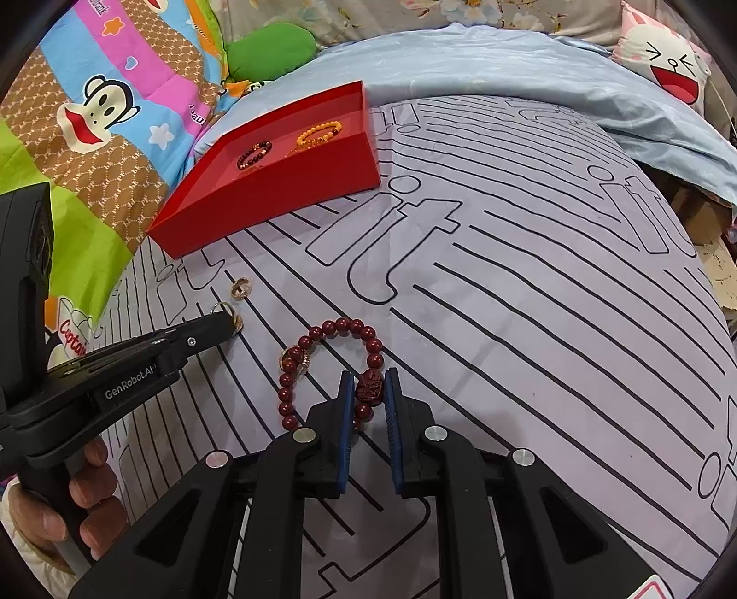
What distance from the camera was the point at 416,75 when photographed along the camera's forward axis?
315mm

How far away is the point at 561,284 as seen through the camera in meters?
0.129

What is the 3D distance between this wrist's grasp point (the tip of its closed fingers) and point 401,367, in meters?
0.017

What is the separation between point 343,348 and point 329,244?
79mm

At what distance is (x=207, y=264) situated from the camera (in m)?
0.231

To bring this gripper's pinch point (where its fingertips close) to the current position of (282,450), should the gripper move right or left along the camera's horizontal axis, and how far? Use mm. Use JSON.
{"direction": "left", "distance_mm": 24}

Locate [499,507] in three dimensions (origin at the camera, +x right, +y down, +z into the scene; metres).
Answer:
(0.035, 0.054, 0.058)

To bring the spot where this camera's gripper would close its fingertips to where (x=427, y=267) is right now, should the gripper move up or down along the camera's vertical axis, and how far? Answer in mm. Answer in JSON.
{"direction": "up", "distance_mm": 61}

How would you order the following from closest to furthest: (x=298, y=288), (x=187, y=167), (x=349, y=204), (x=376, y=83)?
(x=298, y=288) → (x=349, y=204) → (x=376, y=83) → (x=187, y=167)

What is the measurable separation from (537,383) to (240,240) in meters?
0.247

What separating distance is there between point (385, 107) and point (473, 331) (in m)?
0.348

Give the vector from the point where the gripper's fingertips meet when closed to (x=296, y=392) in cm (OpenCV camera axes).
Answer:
(-4.0, 0.7, 1.3)

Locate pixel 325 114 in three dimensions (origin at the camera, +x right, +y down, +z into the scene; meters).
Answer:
(-0.065, -0.288, 0.346)

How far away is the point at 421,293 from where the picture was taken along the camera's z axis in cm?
15.2

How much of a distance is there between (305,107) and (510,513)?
0.466 metres

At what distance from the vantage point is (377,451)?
0.380 feet

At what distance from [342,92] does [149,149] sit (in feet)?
1.201

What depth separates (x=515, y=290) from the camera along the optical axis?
0.136m

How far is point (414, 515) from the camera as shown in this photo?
9.6 centimetres

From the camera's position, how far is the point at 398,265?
6.55 inches

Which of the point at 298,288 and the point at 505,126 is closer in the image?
the point at 298,288

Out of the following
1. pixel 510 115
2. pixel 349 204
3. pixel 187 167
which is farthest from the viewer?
pixel 187 167

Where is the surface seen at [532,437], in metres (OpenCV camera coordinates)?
(0.069, 0.054, 0.098)

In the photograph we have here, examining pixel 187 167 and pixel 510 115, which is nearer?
pixel 510 115

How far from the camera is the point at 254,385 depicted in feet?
0.498

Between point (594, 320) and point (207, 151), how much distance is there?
475mm

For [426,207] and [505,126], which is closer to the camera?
[426,207]
